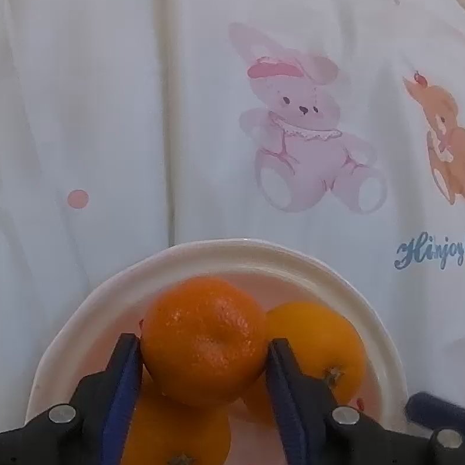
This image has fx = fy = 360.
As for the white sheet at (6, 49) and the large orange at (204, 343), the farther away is the white sheet.
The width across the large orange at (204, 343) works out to 3.9 cm.
